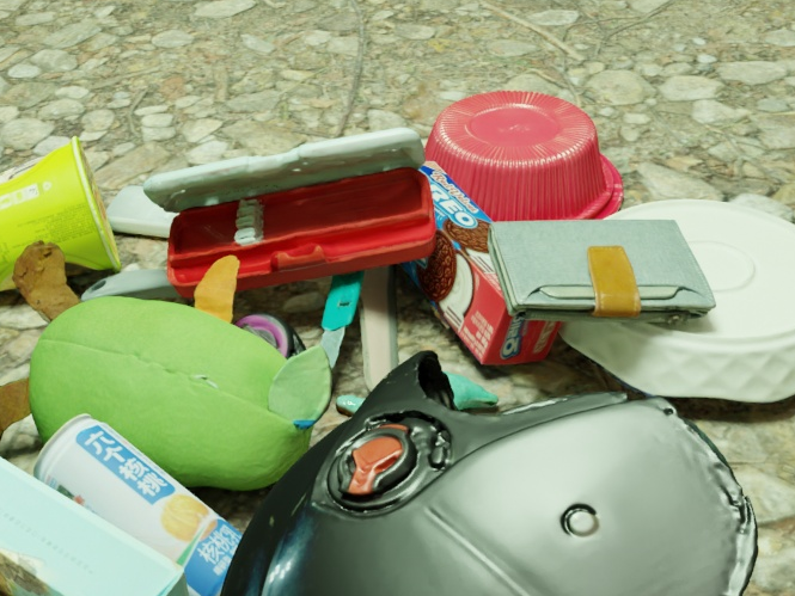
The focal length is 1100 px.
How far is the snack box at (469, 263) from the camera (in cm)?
82.5
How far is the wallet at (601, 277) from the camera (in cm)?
73.1
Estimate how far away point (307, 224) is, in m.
0.740
